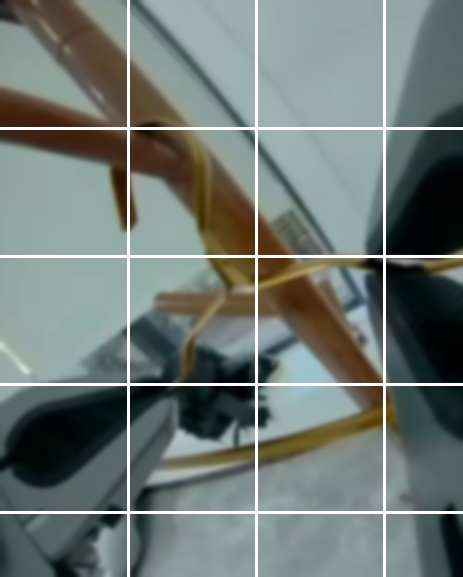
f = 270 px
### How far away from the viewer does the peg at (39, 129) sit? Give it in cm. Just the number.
7.0

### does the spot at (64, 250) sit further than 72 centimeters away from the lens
Yes.

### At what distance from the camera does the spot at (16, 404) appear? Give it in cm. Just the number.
12.6

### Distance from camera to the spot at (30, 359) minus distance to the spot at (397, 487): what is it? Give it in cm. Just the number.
63.1

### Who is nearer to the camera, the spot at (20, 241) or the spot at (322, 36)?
spot at (322, 36)

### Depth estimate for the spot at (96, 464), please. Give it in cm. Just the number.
10.7

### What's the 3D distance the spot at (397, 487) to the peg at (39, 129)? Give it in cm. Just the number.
125.1

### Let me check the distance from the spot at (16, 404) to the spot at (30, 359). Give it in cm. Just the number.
172.4

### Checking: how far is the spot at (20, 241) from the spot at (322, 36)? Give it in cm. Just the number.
135.9

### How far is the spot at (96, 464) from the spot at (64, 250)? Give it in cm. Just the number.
114.3

